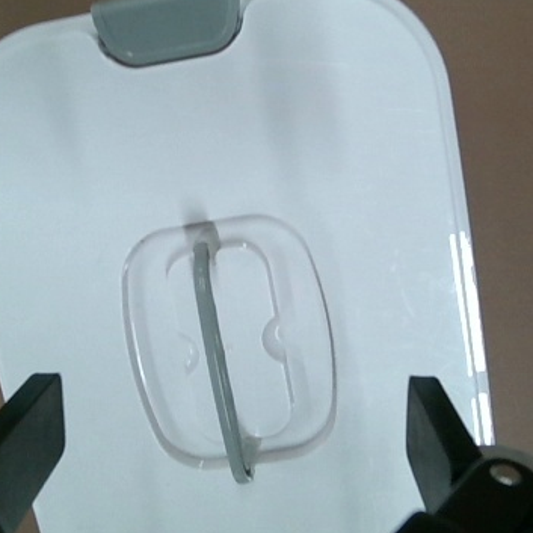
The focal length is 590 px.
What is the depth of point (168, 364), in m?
0.28
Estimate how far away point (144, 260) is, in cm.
27.3
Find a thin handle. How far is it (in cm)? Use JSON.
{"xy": [218, 361], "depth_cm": 27.1}
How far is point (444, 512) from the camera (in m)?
0.09
